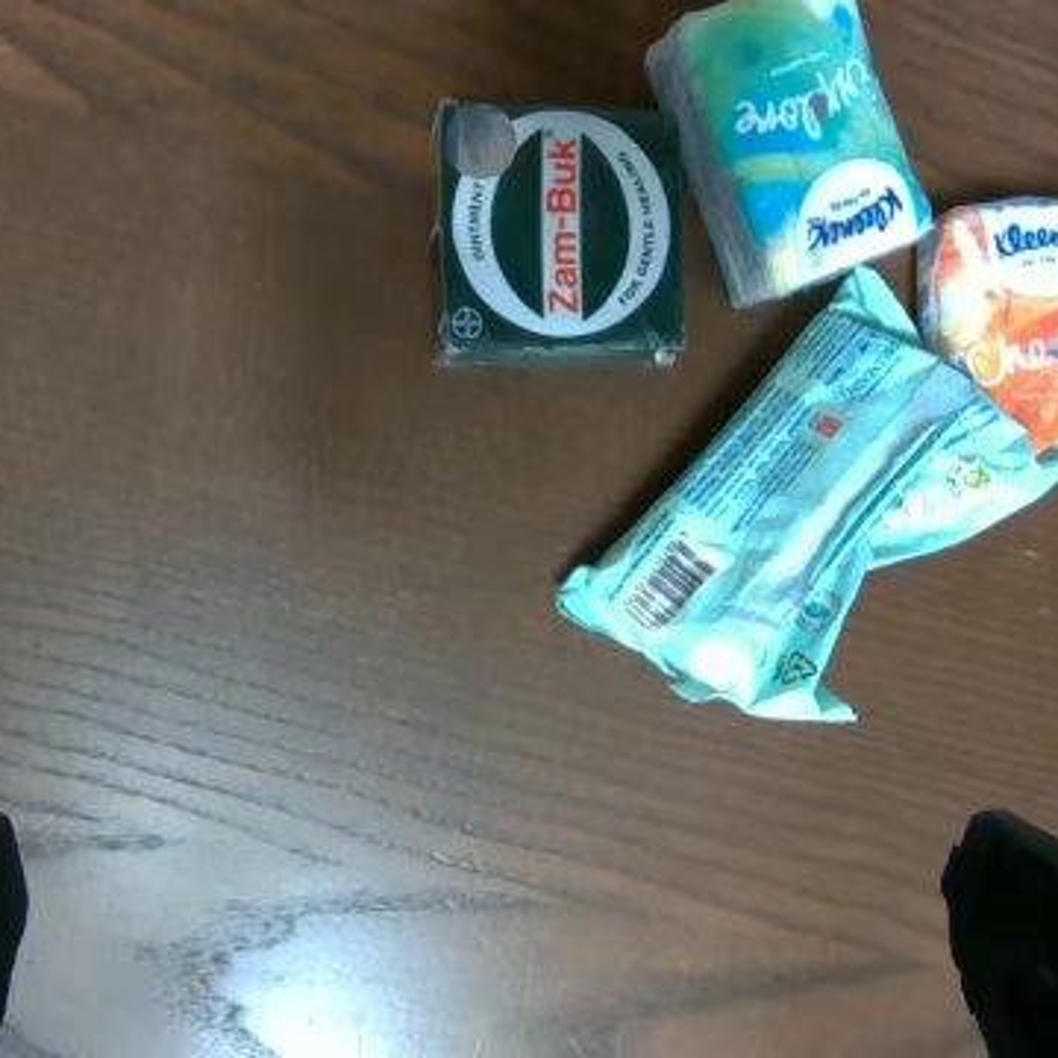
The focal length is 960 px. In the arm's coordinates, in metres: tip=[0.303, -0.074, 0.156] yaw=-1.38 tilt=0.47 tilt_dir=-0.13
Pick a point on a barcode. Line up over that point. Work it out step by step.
Barcode: pixel (665, 589)
Spot straight below the gripper: (377, 649)
Error right in the image: about 0.071 m
Error up in the image: about 0.018 m
Image right, in the arm's axes = (cos(yaw), sin(yaw)) = (cos(-1.38), sin(-1.38)) = (0.190, -0.982)
Image up, in the arm's axes = (-sin(yaw), cos(yaw)) = (0.982, 0.190)
Move = error right * image right + error up * image up = 0.071 * (0.190, -0.982) + 0.018 * (0.982, 0.190) = (0.031, -0.066) m
Target = tip + move = (0.303, -0.074) + (0.031, -0.066) = (0.334, -0.140) m
Length of the move = sqrt(0.031^2 + (-0.066)^2) = 0.073 m
Lined up to begin with (within 0.02 m)? 0.073 >= 0.02, so no
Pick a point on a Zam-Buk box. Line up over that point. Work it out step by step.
Zam-Buk box: pixel (556, 242)
Spot straight below the gripper: (377, 649)
Error right in the image: about 0.042 m
Error up in the image: about 0.105 m
Image right, in the arm's axes = (cos(yaw), sin(yaw)) = (cos(-1.38), sin(-1.38)) = (0.190, -0.982)
Image up, in the arm's axes = (-sin(yaw), cos(yaw)) = (0.982, 0.190)
Move = error right * image right + error up * image up = 0.042 * (0.190, -0.982) + 0.105 * (0.982, 0.190) = (0.111, -0.021) m
Target = tip + move = (0.303, -0.074) + (0.111, -0.021) = (0.414, -0.095) m
Length of the move = sqrt(0.111^2 + (-0.021)^2) = 0.113 m
Lined up to begin with (within 0.02 m)? 0.113 >= 0.02, so no
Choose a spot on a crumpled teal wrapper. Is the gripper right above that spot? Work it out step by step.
Crumpled teal wrapper: pixel (809, 483)
Spot straight below the gripper: (377, 649)
Error right in the image: about 0.107 m
Error up in the image: about 0.046 m
Image right, in the arm's axes = (cos(yaw), sin(yaw)) = (cos(-1.38), sin(-1.38)) = (0.190, -0.982)
Image up, in the arm's axes = (-sin(yaw), cos(yaw)) = (0.982, 0.190)
Move = error right * image right + error up * image up = 0.107 * (0.190, -0.982) + 0.046 * (0.982, 0.190) = (0.066, -0.096) m
Target = tip + move = (0.303, -0.074) + (0.066, -0.096) = (0.369, -0.170) m
Length of the move = sqrt(0.066^2 + (-0.096)^2) = 0.116 m
Lined up (within 0.02 m)? 0.116 >= 0.02, so no
